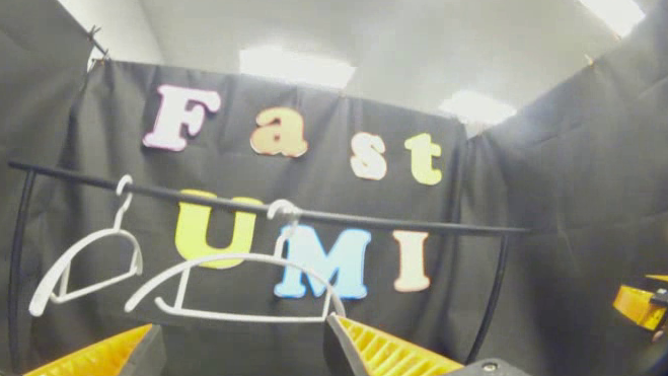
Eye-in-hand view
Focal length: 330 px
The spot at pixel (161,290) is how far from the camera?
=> 101.3 centimetres
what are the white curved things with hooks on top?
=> clothes hangers
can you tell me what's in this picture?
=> a black rack with two white hangers stands in front of a dark curtain with colourful letters on it, with yellow and black gripper fingers at the bottom edge.
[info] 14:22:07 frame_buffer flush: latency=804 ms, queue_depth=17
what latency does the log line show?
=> the log line shows a latency of 804 ms.
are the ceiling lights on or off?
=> on
